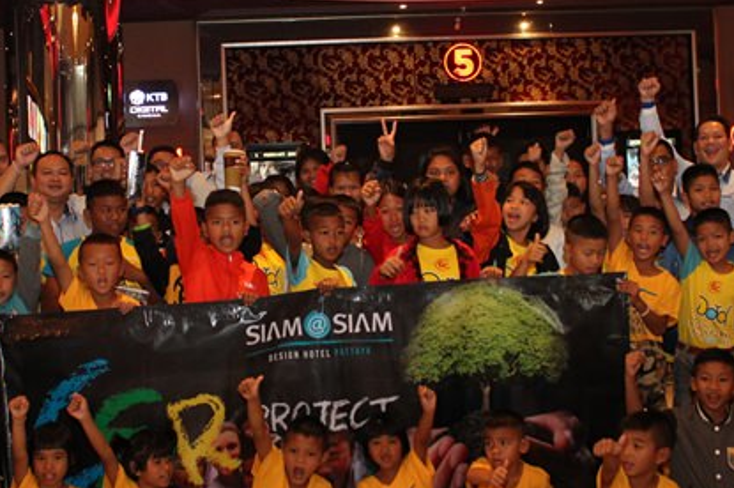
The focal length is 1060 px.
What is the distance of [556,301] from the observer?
13.6 ft

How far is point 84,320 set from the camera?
3947 mm

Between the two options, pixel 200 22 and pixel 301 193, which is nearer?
pixel 301 193

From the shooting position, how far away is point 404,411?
4.05m

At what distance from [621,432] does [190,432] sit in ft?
5.16

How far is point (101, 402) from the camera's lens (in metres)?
3.94

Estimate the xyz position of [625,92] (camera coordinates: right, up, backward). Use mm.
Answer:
(2653, 1558, -11064)

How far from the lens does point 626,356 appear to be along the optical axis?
4.13 meters

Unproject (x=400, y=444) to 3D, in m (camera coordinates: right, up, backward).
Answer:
(0.12, -0.74, -3.92)

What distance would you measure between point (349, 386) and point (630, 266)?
1.39 m

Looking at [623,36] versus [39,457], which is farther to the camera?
[623,36]

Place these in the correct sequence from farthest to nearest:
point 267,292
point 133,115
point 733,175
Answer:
point 133,115 > point 733,175 > point 267,292

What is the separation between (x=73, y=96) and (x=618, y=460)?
4.02 meters

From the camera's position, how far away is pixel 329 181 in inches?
226

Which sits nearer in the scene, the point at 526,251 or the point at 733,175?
the point at 526,251

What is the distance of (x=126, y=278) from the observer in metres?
4.55

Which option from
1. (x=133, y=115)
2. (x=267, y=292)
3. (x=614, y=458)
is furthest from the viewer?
(x=133, y=115)

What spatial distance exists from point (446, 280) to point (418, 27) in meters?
6.90

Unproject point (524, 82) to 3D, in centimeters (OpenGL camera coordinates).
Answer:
(162, 167, -1104)

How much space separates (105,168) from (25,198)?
2.48 ft

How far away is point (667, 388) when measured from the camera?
4.45 metres

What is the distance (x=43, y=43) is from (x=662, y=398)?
410 cm

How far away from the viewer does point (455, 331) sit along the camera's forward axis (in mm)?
4098
